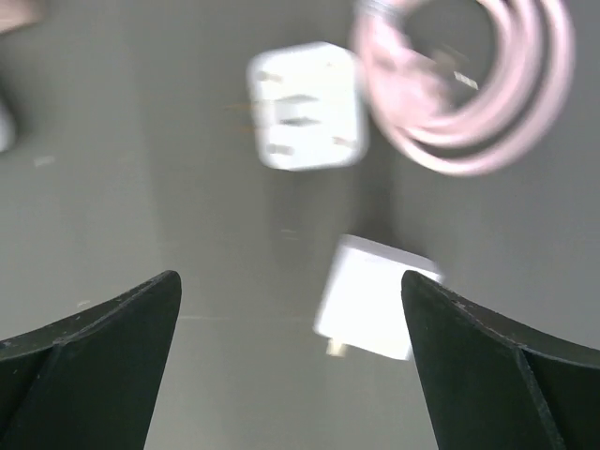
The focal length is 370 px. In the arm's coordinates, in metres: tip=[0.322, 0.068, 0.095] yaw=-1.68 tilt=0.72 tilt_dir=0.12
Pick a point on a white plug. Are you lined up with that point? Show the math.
White plug: pixel (307, 107)
Where the gripper would land if it went straight down: (318, 237)
Error right in the image ≈ -0.005 m
Error up in the image ≈ 0.077 m
Image right, in the arm's axes = (cos(yaw), sin(yaw)) = (cos(-1.68), sin(-1.68)) = (-0.109, -0.994)
Image up, in the arm's axes = (-sin(yaw), cos(yaw)) = (0.994, -0.109)
Move = error right * image right + error up * image up = -0.005 * (-0.109, -0.994) + 0.077 * (0.994, -0.109) = (0.077, -0.003) m
Goal = tip + move = (0.322, 0.068) + (0.077, -0.003) = (0.399, 0.065) m
Length of the move = sqrt(0.077^2 + (-0.003)^2) = 0.077 m
Lined up (within 0.02 m)? 0.077 >= 0.02, so no
